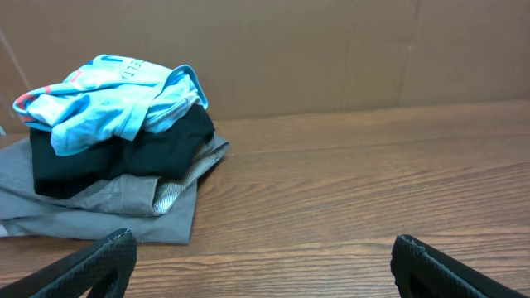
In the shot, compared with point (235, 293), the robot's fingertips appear higher.
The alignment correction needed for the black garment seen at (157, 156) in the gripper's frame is 0.127 m to the left and 0.075 m down.
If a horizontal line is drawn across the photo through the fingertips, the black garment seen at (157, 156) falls above it.
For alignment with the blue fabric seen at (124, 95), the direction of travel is left.
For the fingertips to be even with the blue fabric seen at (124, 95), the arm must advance 0.265 m.
